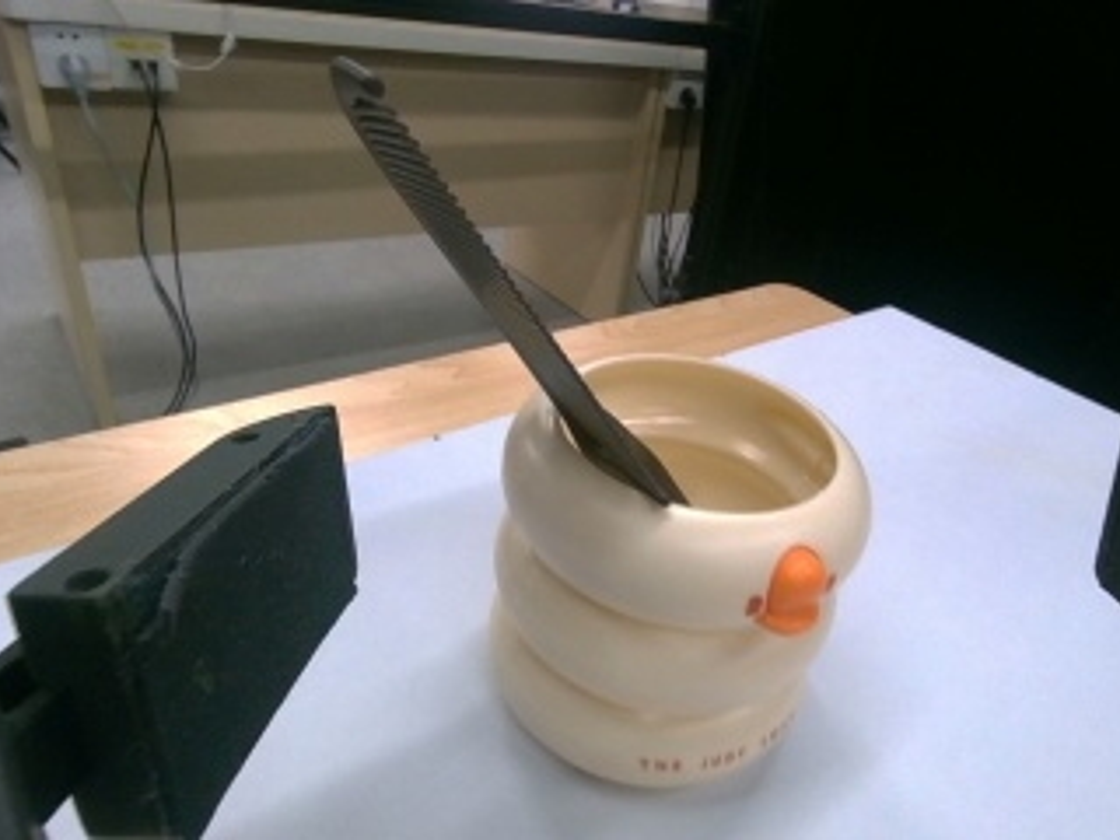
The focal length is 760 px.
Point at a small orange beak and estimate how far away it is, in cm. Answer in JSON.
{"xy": [792, 589], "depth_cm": 17.7}
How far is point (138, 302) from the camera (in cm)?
168.9
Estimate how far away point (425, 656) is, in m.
0.254
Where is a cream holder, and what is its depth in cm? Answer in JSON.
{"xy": [680, 568], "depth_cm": 17.6}
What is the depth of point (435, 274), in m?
2.204
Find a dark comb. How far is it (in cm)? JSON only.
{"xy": [488, 281], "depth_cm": 15.1}
